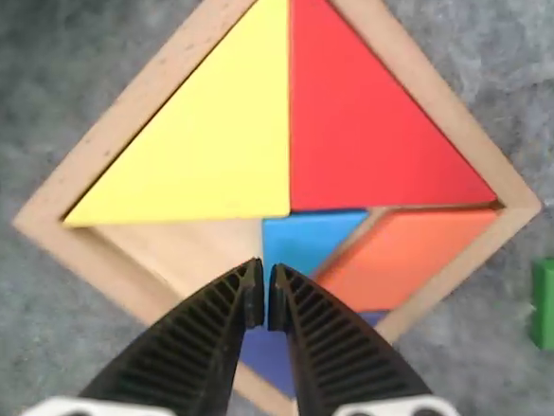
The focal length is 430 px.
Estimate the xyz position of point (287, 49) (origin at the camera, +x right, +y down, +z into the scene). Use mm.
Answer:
(3, -46, 123)

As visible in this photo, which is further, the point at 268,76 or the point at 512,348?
the point at 512,348

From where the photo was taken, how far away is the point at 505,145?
0.151 m

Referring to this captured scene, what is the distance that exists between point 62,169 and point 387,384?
10.7cm

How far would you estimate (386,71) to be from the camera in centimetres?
12.9

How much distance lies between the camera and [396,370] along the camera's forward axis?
0.086 m

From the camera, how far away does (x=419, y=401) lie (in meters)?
0.076

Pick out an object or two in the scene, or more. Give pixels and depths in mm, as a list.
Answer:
- square wooden tray [101, 154]: 129 mm
- yellow triangle [210, 140]: 129 mm
- red triangle [362, 121]: 132 mm

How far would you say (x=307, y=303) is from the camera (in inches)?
4.32

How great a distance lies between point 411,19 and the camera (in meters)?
0.136

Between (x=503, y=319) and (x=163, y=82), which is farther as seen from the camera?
(x=503, y=319)

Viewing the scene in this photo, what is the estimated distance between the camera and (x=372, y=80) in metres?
0.129

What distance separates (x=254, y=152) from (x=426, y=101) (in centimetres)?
5.6

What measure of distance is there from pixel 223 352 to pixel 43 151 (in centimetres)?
9.0

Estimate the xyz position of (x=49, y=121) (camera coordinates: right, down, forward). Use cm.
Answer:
(-7.1, -2.7, 13.5)

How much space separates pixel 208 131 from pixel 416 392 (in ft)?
0.288

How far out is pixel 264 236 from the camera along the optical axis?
0.465ft

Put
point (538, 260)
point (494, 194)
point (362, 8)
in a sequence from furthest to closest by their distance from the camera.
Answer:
point (538, 260)
point (494, 194)
point (362, 8)
